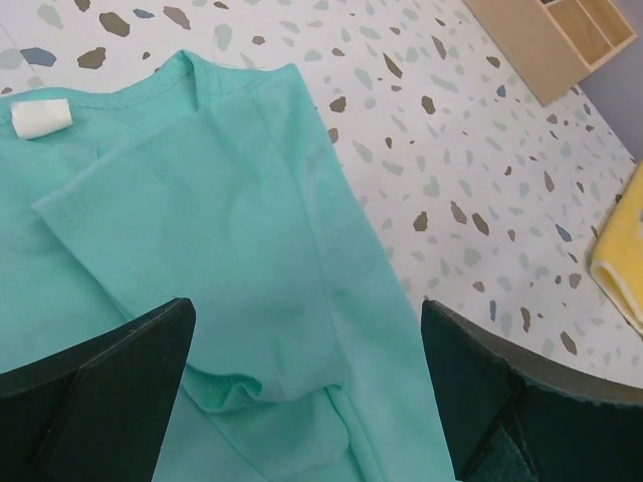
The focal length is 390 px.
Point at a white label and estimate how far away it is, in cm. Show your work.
Location: (34, 117)
Endpoints: (40, 101), (43, 135)
Apparent span = √((43 - 40)² + (135 - 101)²) = 34 px
Physical span ≈ 1.7 cm
Depth = focal length × physical span / apparent span = 390 × 1.7 / 34 = 19.5 cm
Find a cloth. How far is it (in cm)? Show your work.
Location: (193, 183)
Endpoints: (12, 267), (389, 267)
Apparent span = 389 - 12 = 377 px
Physical span ≈ 19.9 cm
Depth = focal length × physical span / apparent span = 390 × 19.9 / 377 = 20.6 cm
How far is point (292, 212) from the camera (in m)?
0.241
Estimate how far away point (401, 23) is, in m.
0.361
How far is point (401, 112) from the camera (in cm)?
32.0
